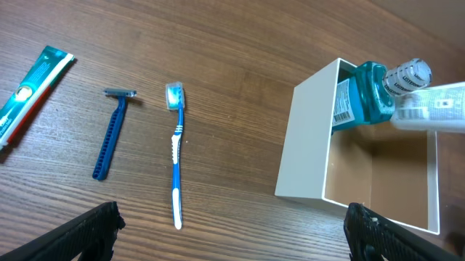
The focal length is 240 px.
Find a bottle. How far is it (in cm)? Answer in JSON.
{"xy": [367, 91], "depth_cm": 27.7}
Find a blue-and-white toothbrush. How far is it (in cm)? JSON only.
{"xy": [175, 93], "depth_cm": 31.3}
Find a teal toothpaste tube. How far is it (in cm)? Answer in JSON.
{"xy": [54, 59], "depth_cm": 27.9}
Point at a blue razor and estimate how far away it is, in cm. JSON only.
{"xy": [121, 93], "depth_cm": 29.1}
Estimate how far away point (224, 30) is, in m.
0.377
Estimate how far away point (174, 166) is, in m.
0.298
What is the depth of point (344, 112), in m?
0.307
